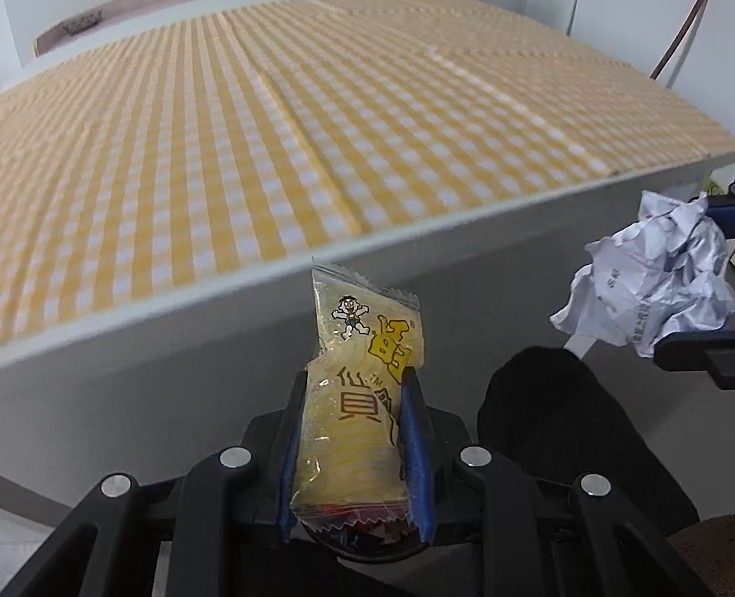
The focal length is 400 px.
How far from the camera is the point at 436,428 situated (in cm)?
9.4

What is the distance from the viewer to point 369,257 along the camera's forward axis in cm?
18.6

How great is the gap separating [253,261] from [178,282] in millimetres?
37

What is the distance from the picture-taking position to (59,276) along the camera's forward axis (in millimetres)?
167

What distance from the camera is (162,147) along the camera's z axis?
249 mm

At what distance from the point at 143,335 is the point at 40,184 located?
20.2 cm

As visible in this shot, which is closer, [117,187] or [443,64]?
[117,187]

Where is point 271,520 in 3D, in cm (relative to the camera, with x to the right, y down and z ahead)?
(-1.8, 4.2, 6.6)

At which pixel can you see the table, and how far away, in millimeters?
[202,341], 179 millimeters

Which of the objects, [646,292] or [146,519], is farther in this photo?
[646,292]

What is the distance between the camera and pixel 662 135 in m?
0.31

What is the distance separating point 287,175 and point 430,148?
0.09 meters

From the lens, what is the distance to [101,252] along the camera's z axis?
17.9 cm

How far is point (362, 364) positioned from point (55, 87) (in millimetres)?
663

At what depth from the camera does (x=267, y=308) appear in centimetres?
18.2

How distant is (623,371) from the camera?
98.6 cm

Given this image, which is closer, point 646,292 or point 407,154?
point 646,292

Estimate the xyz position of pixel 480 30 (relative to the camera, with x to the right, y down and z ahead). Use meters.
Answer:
(0.182, -0.418, 0.506)

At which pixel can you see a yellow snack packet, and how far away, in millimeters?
(357,401), 103 millimeters
